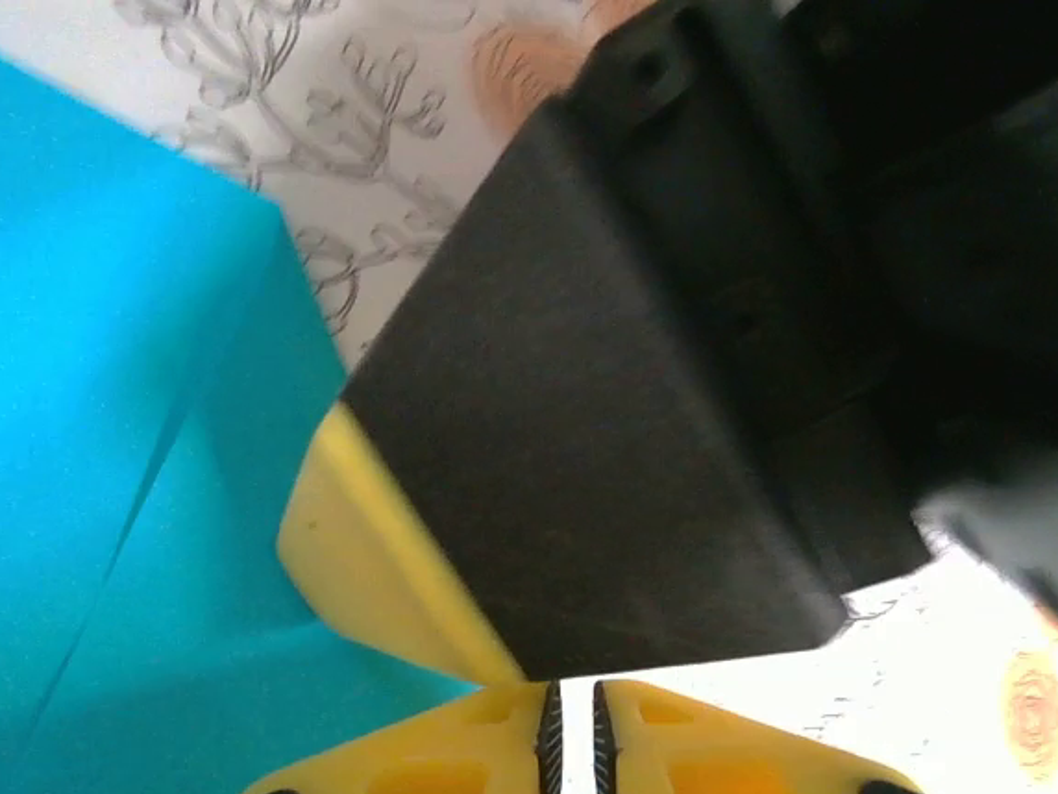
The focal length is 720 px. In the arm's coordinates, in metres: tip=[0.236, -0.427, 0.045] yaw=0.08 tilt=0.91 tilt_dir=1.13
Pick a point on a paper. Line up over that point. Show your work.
Paper: at (98, 465)
Spot straight below the gripper: (489, 703)
Error right in the picture ~ -0.059 m
Error up in the picture ~ 0.031 m
Picture right, in the arm's axes = (cos(yaw), sin(yaw)) = (cos(0.08), sin(0.08)) = (0.997, 0.080)
Picture up, in the arm's axes = (-sin(yaw), cos(yaw)) = (-0.080, 0.997)
Move = error right * picture right + error up * picture up = -0.059 * (0.997, 0.080) + 0.031 * (-0.080, 0.997) = (-0.061, 0.026) m
Target = tip + move = (0.236, -0.427) + (-0.061, 0.026) = (0.175, -0.401) m
Length of the move = sqrt((-0.061)**2 + 0.026**2) = 0.066 m
Lined up to begin with (within 0.02 m)? 0.066 >= 0.02, so no
